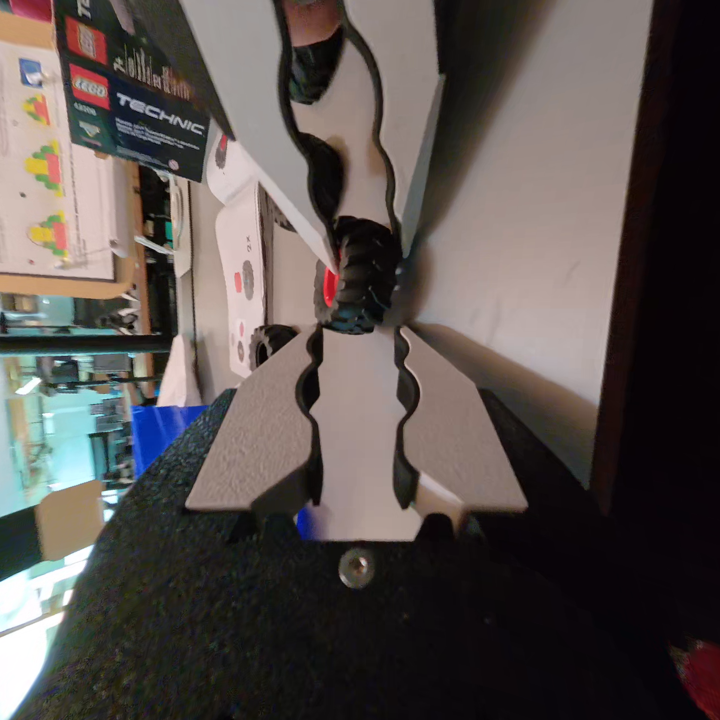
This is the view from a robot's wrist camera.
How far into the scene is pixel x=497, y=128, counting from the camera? The camera is 0.111 m from pixel x=497, y=128.
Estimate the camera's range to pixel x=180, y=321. The camera is 0.646 m from pixel x=180, y=321.
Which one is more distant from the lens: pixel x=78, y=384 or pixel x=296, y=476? I'd go with pixel x=78, y=384.
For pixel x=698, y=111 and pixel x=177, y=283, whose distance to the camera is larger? Pixel x=177, y=283 is more distant.
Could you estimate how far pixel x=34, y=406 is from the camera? About 4.695 m from the camera.
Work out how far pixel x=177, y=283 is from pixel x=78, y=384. Somewhere around 1.156 m.
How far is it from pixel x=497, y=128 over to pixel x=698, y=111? That's roughly 0.055 m.
